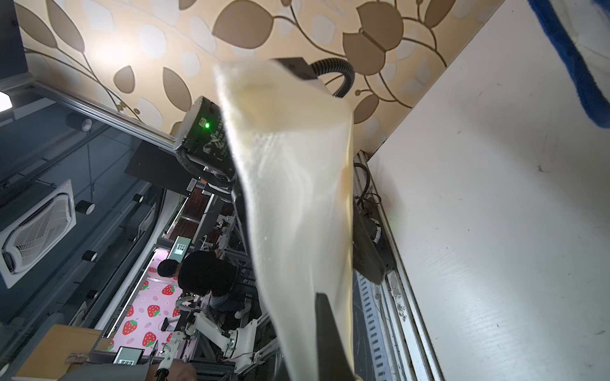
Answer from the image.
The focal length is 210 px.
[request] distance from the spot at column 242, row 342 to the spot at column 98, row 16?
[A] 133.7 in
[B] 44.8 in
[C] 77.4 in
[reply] B
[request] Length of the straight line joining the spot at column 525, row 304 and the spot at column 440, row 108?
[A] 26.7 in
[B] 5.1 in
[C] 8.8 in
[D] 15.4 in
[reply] D
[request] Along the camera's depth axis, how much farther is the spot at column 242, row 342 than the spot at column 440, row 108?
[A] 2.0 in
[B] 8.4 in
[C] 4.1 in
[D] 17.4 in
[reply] D
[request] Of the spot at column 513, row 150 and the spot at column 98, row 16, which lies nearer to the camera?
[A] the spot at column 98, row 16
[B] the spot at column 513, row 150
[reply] B
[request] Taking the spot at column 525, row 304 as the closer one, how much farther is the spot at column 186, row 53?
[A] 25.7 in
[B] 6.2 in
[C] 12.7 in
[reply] C
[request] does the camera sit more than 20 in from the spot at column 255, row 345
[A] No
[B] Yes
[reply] B
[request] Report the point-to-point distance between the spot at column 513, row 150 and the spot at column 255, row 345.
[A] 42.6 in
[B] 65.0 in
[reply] A
